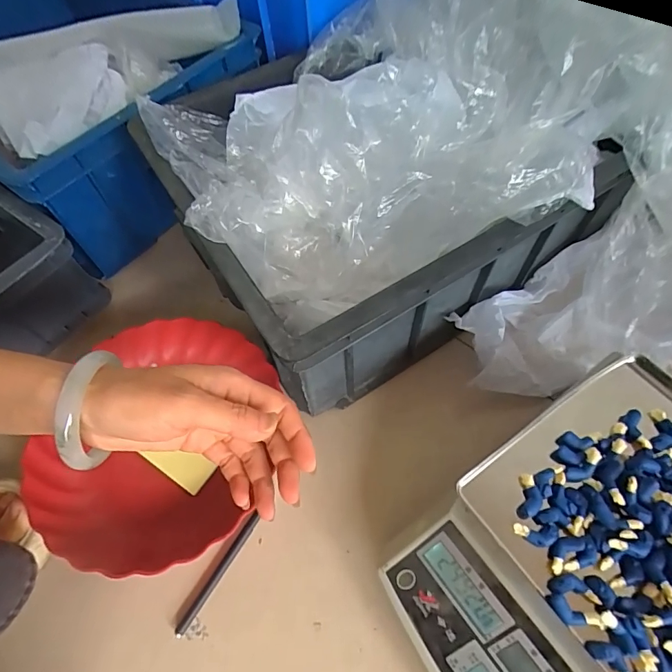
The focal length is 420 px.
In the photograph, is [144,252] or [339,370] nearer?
[339,370]

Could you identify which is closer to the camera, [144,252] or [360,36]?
[360,36]

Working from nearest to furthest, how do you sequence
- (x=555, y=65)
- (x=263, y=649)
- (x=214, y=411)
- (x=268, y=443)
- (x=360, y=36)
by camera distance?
1. (x=214, y=411)
2. (x=268, y=443)
3. (x=263, y=649)
4. (x=555, y=65)
5. (x=360, y=36)

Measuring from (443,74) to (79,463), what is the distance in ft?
1.451

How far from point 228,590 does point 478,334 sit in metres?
0.334

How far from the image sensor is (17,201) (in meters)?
0.477

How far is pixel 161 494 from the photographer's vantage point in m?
0.426

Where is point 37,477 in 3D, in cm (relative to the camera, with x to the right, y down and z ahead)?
(-29.1, 13.7, 41.0)

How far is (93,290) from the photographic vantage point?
531mm

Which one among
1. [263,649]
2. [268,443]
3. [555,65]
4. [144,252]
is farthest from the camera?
[144,252]

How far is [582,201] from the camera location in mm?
352

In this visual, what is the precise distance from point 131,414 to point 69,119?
0.429 meters

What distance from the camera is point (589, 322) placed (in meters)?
0.465

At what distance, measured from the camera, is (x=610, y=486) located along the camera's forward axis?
293 millimetres

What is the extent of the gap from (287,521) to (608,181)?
442 mm

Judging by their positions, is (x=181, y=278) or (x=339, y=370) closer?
(x=339, y=370)

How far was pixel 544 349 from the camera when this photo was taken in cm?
46.8

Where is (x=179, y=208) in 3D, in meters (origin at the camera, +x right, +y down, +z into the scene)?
(-0.152, -0.124, 0.406)

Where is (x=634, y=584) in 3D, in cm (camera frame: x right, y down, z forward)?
(19.2, 16.0, 27.0)

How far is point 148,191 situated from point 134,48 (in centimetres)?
22.1

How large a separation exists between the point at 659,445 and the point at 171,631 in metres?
0.426

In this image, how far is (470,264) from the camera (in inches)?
13.87

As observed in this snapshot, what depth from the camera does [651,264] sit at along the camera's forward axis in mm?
432
